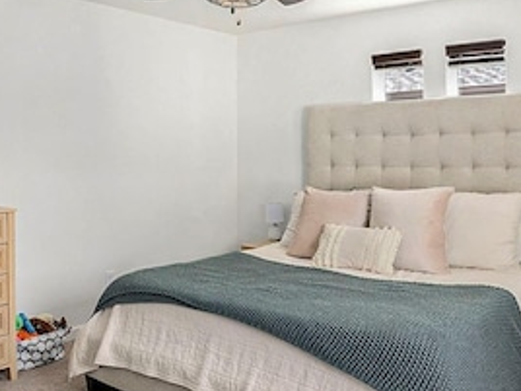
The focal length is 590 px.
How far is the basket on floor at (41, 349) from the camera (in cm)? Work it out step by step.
Endpoints: (16, 355), (72, 338)
Physical size ≈ 38.2 cm
Size in pixels = √((72 − 16)² + (355 − 338)²) = 59 px
Depth = focal length × physical size / size in pixels = 590 × 38.2 / 59 = 382.0 cm
